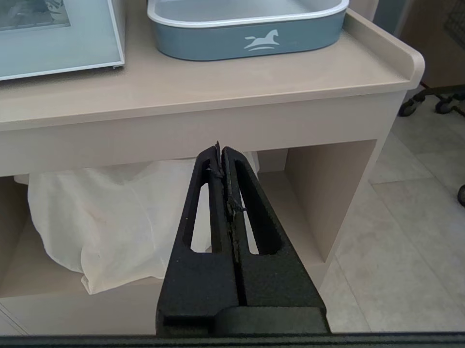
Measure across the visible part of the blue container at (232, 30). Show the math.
True span ≈ 30.6 cm
Edges: (154, 30), (341, 30)
Apparent span = 341 − 154 = 187 px
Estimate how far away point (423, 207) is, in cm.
134.4
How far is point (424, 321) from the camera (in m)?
1.031
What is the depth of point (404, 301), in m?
1.080
